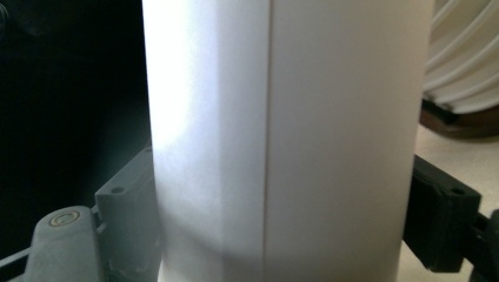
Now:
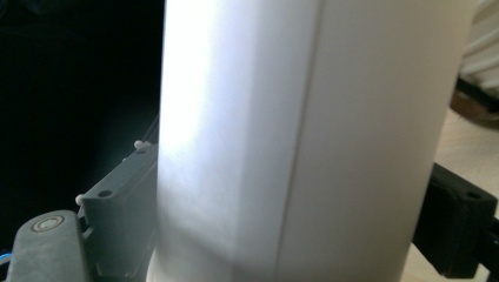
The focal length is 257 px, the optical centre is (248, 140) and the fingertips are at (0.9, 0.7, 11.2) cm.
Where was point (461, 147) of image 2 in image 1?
[428, 155]
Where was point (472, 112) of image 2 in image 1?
[432, 123]
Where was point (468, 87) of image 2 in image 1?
[425, 103]
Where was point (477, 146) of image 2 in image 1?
[439, 154]
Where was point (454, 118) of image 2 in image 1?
[421, 128]
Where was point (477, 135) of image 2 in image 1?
[439, 144]
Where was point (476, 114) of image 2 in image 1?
[435, 126]
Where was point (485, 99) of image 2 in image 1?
[440, 112]
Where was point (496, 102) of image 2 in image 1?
[450, 115]
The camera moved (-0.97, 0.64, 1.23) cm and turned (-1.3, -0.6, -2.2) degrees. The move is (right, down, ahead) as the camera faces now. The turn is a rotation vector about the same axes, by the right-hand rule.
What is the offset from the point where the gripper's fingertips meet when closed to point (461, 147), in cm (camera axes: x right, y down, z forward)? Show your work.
In image 1: (428, 155)
Lens distortion: small
With the camera's turn undone = (428, 155) rotated by (1.3, 0.6, 2.2) degrees = (431, 156)
Shift in x = 431 − 461 = -30 px
Pixels from centre = 431 − 248 = 183 px
Depth = (focal length × move right − pixels from centre × move ahead) ÷ shift = (257 × (-0.97) − 183 × 1.23) ÷ (-30) = (-249.29 − 225.09) ÷ (-30) = -474.38 ÷ (-30) = 15.8 cm
Right of the camera ≈ 13.3 cm
Down from the camera ≈ 0.4 cm
Offset = (right, down, depth) − fingertips = (13.3, 0.4, 15.8) − (0.9, 0.7, 11.2) = (12.4, -0.3, 4.6) cm
Between the fingers? no
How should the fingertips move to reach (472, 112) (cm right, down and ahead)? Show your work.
In image 1: (432, 123)
Lens distortion: small
With the camera's turn undone = (432, 123) rotated by (1.3, 0.6, 2.2) degrees = (437, 124)
Shift in x = 437 − 472 = -35 px
Pixels from centre = 437 − 248 = 189 px
Depth = (focal length × move right − pixels from centre × move ahead) ÷ shift = (257 × (-0.97) − 189 × 1.23) ÷ (-35) = (-249.29 − 232.47) ÷ (-35) = -481.76 ÷ (-35) = 13.8 cm
Right of the camera ≈ 12.2 cm
Down from the camera ≈ -1.5 cm
Offset = (right, down, depth) − fingertips = (12.2, -1.5, 13.8) − (0.9, 0.7, 11.2) = (11.3, -2.2, 2.6) cm
Between the fingers? no
